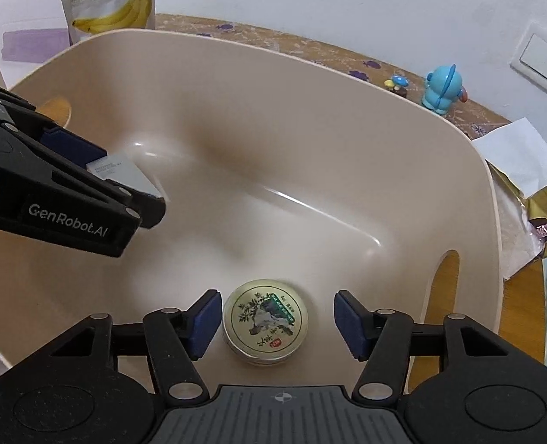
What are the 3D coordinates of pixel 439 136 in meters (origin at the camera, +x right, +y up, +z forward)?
(0.098, 0.051, 0.167)

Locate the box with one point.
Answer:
(130, 174)

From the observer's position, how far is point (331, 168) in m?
0.23

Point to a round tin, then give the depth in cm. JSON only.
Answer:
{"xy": [265, 319], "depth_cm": 18.7}

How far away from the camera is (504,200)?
0.750 ft

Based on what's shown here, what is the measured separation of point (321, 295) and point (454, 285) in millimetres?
96

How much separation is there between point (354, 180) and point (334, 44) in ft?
1.14

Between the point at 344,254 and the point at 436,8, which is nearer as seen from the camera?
the point at 344,254

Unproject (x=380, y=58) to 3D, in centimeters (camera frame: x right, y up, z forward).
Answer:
(16.8, 26.0, 44.5)

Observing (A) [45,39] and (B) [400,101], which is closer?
(B) [400,101]

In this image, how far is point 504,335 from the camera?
212 mm

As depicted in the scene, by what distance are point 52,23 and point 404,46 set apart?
2.291 feet

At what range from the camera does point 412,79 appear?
0.42m

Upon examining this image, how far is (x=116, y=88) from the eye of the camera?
24.0 cm

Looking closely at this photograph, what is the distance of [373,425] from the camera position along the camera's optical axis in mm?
47

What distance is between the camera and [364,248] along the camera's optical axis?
0.24m

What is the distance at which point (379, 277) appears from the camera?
0.748 ft

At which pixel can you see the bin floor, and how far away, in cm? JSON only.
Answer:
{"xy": [286, 200], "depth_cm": 25.9}

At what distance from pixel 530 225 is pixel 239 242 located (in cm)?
24.3

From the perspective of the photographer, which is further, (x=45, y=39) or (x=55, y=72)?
(x=45, y=39)
